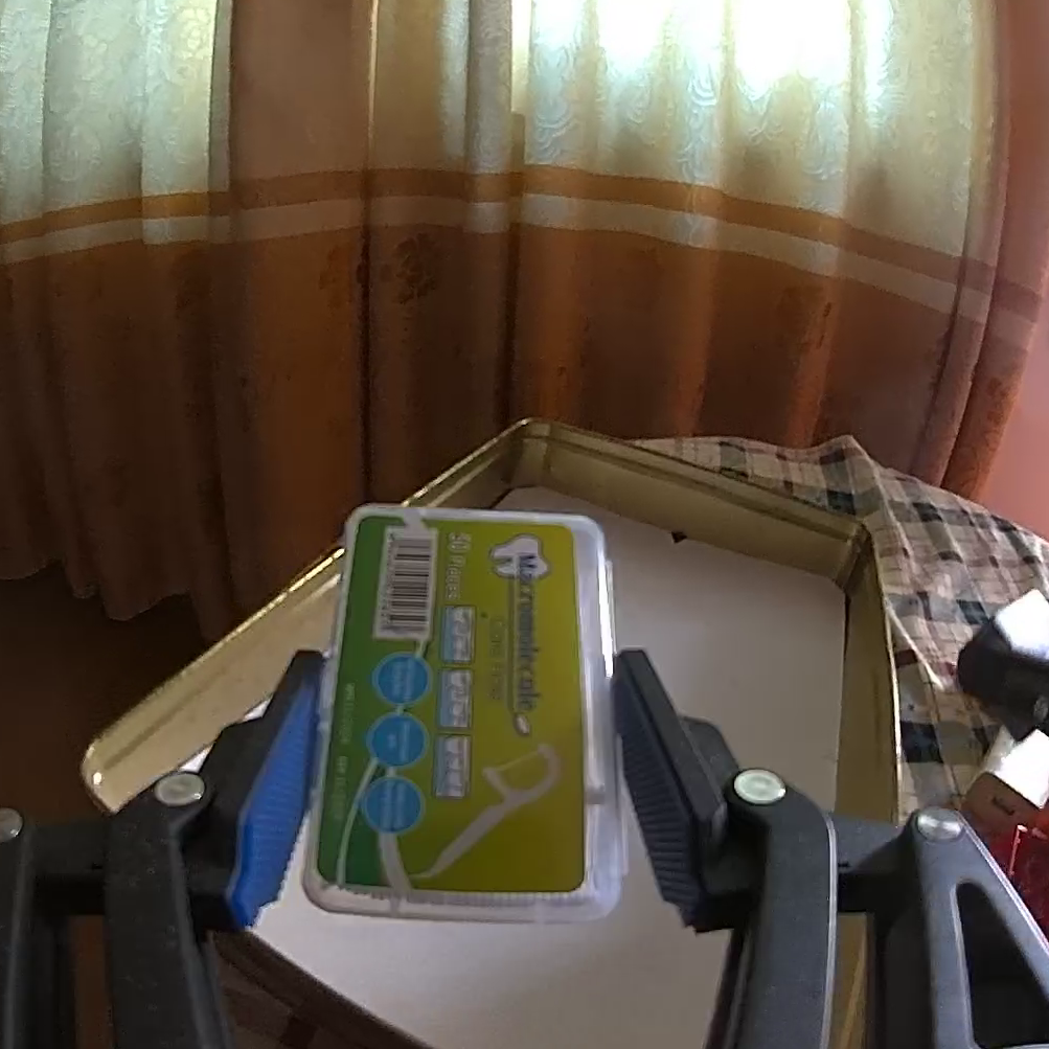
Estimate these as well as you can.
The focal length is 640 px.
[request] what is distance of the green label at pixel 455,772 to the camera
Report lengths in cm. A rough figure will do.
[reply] 10 cm
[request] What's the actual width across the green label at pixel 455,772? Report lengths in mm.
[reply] 42 mm
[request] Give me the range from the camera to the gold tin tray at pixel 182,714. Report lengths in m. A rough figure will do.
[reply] 0.17 m
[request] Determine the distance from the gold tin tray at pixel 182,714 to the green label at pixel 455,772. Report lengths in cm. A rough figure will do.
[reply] 11 cm
